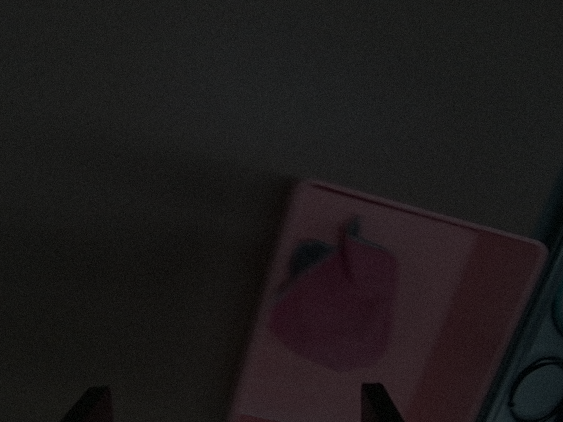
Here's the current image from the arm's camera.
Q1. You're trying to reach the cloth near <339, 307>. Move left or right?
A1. The cloth near <339, 307> is positioned to the gripper's right.

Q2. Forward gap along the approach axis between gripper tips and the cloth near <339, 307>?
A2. The approach-axis offset between the TCP and the cloth near <339, 307> is 29.6 centimeters.

